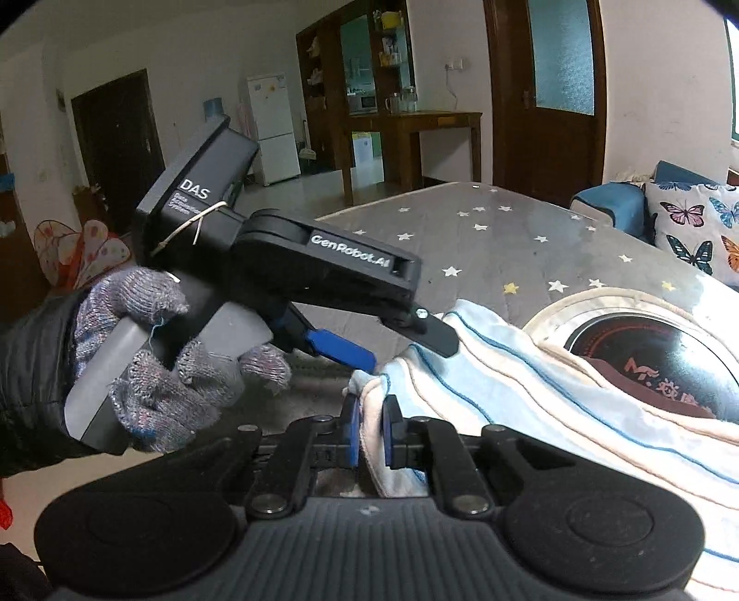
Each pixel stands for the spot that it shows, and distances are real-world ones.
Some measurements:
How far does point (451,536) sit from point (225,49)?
491.8 cm

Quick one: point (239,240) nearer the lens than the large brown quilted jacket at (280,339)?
Large brown quilted jacket not visible

